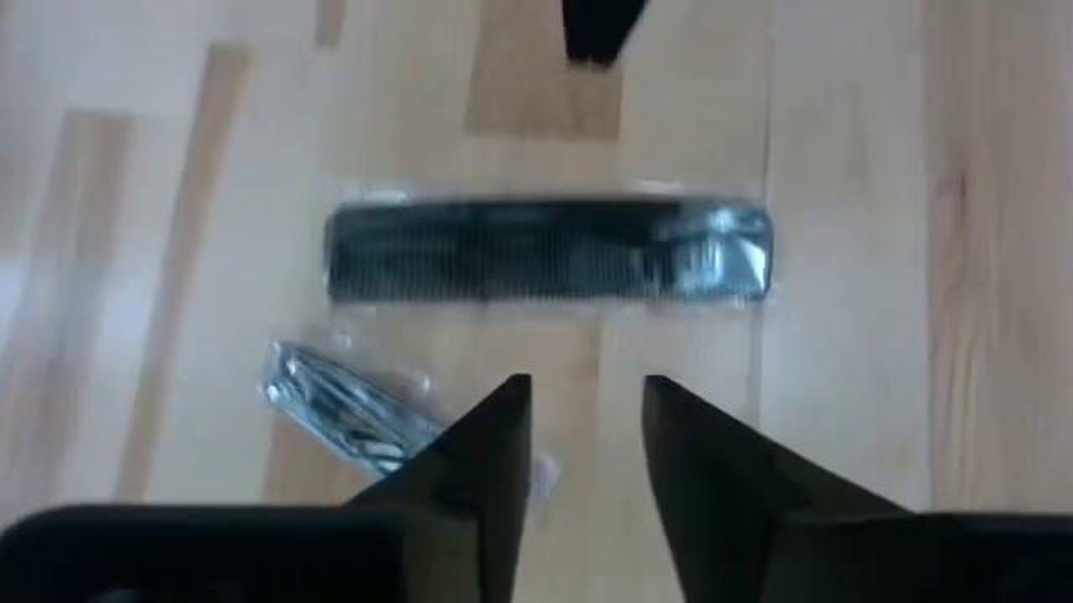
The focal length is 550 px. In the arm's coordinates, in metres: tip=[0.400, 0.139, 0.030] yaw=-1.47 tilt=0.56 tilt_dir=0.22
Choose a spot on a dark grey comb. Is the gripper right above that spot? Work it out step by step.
Dark grey comb: at (639, 248)
Where the gripper would land: (587, 400)
Offset right in the image ≈ 0.015 m
Offset up in the image ≈ 0.042 m
Image right, in the arm's axes = (cos(yaw), sin(yaw)) = (cos(-1.47), sin(-1.47)) = (0.101, -0.995)
Image up, in the arm's axes = (-sin(yaw), cos(yaw)) = (0.995, 0.101)
Move = offset right × image right + offset up × image up = 0.015 × (0.101, -0.995) + 0.042 × (0.995, 0.101) = (0.043, -0.011) m
New position = tip + move = (0.400, 0.139) + (0.043, -0.011) = (0.443, 0.128) m
Distance to move = √(0.043² + (-0.011)²) = 0.044 m
Lined up (within 0.02 m)? 0.044 ≥ 0.02, so no
